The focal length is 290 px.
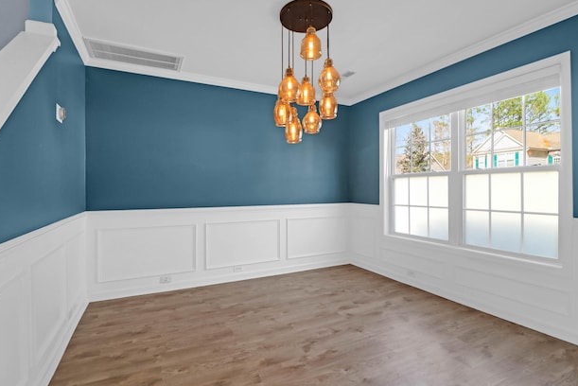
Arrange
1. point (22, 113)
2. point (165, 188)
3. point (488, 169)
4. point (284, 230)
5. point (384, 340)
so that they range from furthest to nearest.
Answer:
1. point (284, 230)
2. point (165, 188)
3. point (488, 169)
4. point (384, 340)
5. point (22, 113)

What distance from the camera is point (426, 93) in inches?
149

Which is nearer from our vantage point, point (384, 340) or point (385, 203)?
point (384, 340)

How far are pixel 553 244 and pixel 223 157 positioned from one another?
3.81 m

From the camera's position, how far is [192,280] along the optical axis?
3930mm

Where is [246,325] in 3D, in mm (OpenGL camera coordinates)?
(-408, -1275, -2806)

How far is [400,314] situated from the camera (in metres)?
3.04

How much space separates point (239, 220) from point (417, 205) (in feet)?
8.23

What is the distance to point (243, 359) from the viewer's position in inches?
88.2

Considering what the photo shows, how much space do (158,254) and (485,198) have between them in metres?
3.94

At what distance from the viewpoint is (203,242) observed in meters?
4.01

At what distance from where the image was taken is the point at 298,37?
3.01 meters

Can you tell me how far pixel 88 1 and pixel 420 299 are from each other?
442 centimetres

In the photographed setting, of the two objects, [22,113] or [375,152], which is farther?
[375,152]

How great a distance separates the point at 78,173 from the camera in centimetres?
311

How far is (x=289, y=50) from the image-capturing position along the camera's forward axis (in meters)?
3.19

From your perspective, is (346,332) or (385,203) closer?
(346,332)

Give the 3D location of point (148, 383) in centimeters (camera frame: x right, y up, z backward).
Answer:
(-94, -128, -196)

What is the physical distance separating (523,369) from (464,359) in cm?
38

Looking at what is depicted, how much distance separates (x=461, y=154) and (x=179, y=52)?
11.4ft

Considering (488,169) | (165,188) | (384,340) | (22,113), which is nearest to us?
(22,113)

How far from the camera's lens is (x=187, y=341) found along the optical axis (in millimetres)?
2530

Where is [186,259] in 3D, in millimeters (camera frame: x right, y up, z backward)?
(-1362, -889, -3904)
